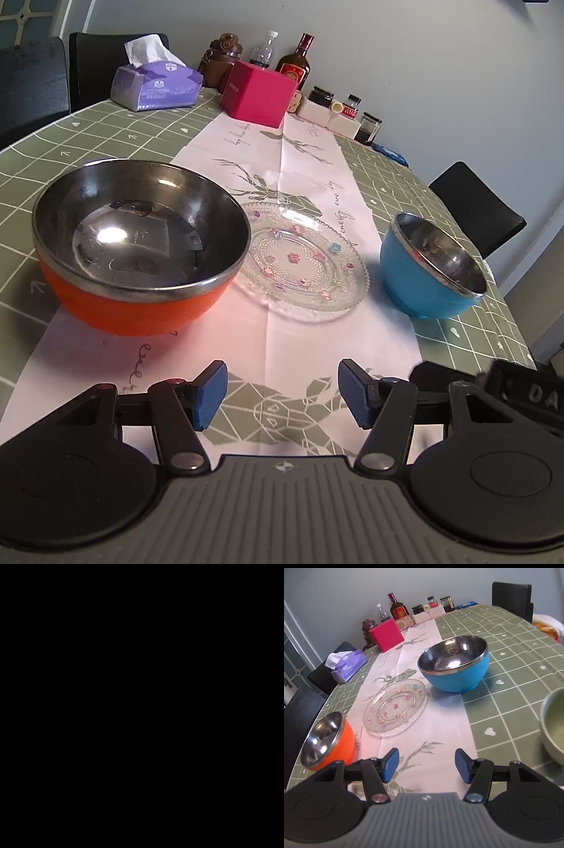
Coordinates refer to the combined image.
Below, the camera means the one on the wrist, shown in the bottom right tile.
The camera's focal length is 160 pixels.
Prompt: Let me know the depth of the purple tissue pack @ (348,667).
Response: 63.0 cm

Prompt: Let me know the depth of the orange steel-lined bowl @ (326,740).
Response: 28.7 cm

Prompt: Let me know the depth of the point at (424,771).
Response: 20.7 cm

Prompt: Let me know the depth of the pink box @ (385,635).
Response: 66.3 cm

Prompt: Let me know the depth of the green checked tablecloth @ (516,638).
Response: 35.1 cm

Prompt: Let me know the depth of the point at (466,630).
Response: 50.9 cm

